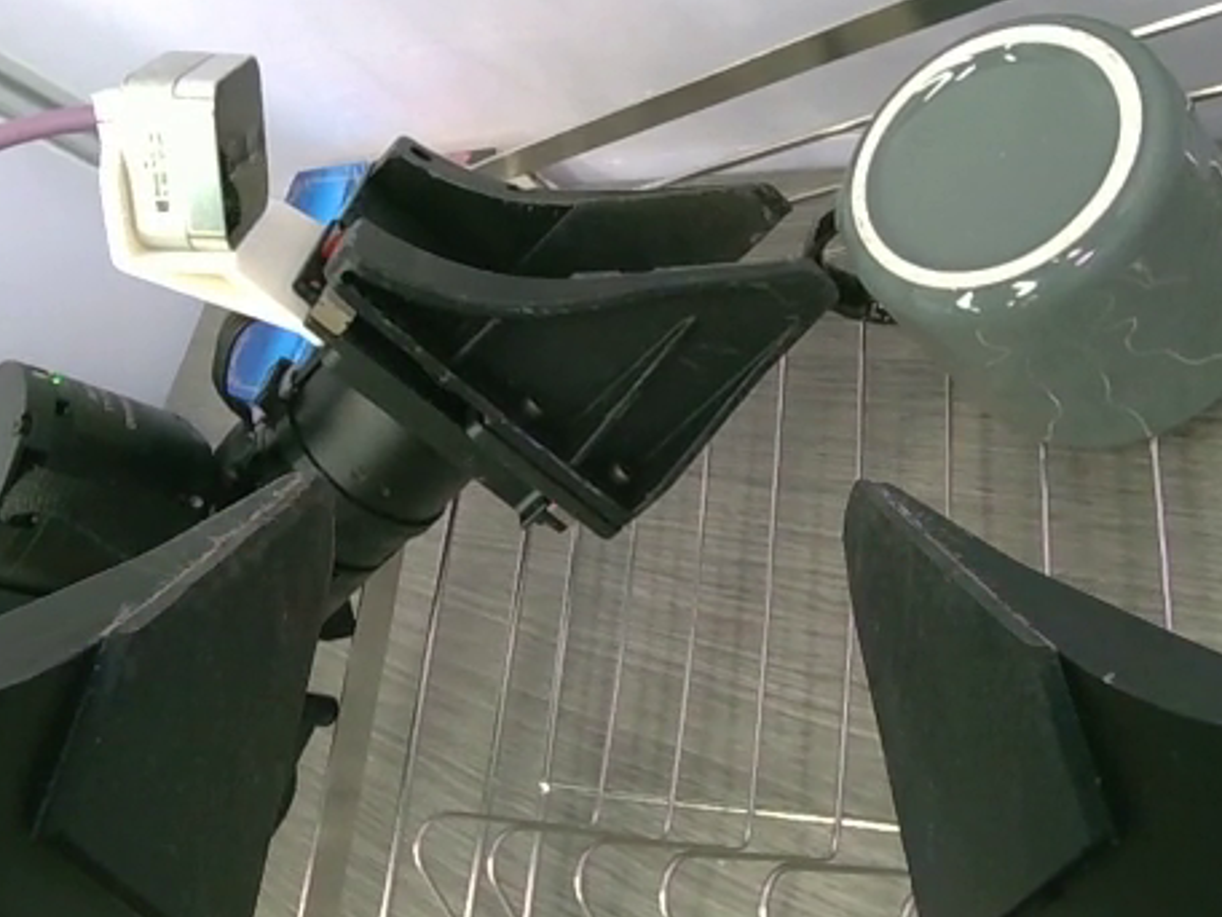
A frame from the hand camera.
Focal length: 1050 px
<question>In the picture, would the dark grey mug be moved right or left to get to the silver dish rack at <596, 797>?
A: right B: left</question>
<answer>B</answer>
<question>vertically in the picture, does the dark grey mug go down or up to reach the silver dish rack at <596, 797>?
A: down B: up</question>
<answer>A</answer>
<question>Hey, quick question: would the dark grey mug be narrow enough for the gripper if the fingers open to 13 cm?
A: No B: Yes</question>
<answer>B</answer>
